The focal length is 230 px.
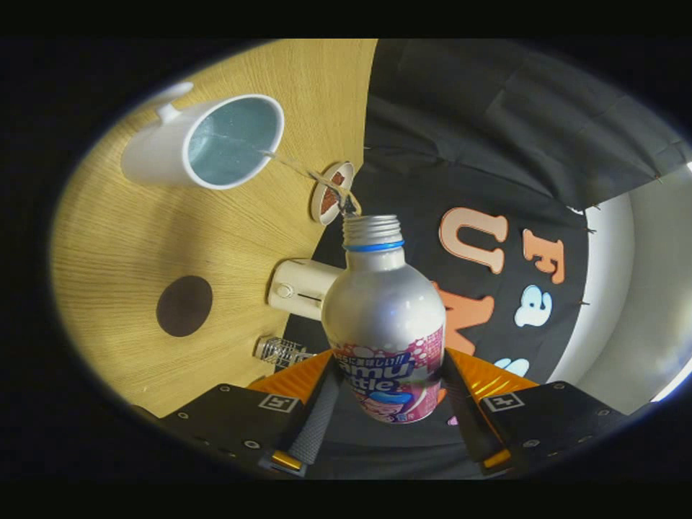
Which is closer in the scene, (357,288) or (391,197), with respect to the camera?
(357,288)

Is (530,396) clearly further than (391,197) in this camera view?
No

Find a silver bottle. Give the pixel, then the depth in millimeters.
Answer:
(383, 303), 100 millimeters

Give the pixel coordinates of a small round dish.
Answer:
(328,197)

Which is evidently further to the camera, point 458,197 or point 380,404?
point 458,197

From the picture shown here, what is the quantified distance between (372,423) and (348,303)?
842mm

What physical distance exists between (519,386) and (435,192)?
0.853 meters

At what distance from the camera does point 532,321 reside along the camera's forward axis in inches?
26.36

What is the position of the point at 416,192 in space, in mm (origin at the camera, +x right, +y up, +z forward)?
(254, 292, 806)

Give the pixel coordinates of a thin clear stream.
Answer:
[300, 169]

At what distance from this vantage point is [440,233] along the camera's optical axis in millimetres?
766

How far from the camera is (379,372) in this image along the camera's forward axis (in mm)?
105

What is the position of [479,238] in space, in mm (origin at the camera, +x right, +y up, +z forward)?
(484, 90, 745)

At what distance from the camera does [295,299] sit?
1.576 feet

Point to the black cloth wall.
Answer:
(494, 144)

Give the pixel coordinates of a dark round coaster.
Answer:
(184, 305)

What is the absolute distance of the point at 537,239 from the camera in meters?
0.714

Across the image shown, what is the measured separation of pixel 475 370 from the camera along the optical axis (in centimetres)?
9.5

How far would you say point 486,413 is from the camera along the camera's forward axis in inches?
2.14

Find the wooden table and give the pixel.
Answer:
[127, 238]

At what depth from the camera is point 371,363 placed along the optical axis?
0.104m

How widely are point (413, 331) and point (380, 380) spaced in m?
0.040

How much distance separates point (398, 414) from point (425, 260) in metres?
0.702
